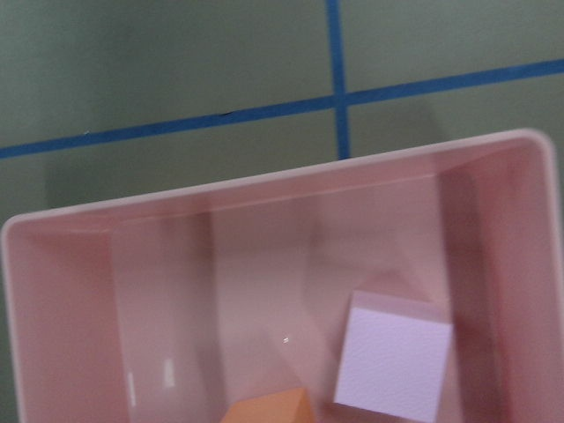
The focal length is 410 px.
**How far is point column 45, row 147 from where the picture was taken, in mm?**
372 mm

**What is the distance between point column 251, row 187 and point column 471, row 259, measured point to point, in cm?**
17.5 cm

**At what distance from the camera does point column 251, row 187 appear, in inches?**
9.6 in

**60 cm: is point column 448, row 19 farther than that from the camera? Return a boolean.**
False

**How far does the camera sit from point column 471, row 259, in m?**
0.301 m

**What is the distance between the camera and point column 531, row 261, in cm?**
23.1 cm

